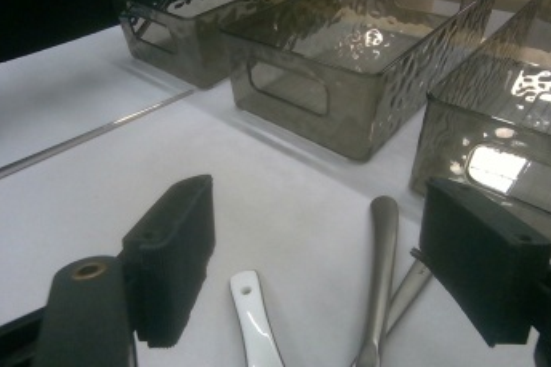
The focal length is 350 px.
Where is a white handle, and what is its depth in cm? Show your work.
Position in the image: (261, 351)
Opposite edges: (241, 325), (267, 317)
Size in the image = √((267 - 241)² + (325 - 317)²) = 27 px
Real size ≈ 1.4 cm
Depth = focal length × real size / size in the image = 350 × 1.4 / 27 = 18.1 cm
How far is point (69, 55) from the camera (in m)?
0.460
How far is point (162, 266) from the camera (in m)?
0.066
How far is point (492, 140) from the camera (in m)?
0.188
